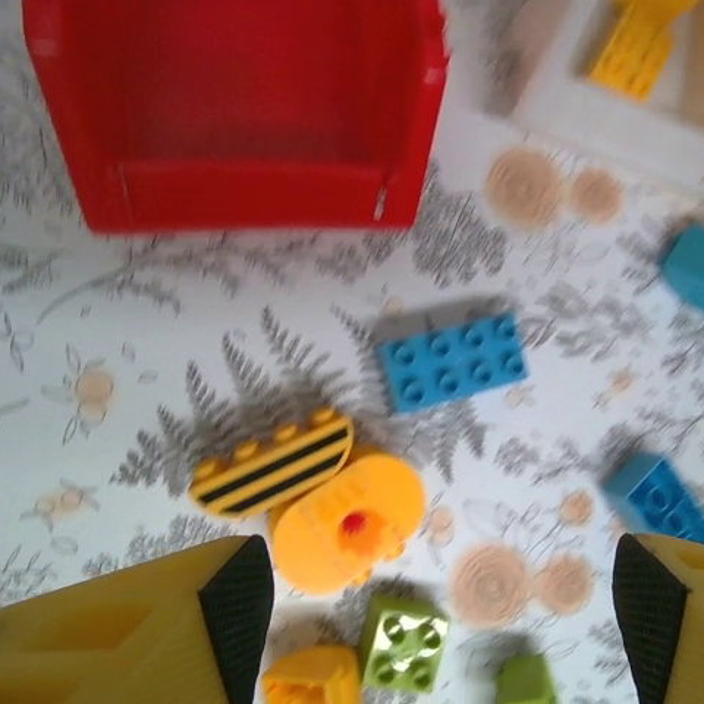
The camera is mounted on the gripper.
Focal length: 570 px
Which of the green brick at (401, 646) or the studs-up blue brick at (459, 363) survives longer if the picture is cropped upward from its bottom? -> The studs-up blue brick.
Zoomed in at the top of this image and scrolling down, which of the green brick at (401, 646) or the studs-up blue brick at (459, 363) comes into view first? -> The studs-up blue brick.
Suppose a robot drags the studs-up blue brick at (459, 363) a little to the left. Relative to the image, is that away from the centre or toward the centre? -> Toward the centre.
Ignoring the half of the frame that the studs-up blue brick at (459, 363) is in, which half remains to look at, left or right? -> Left.
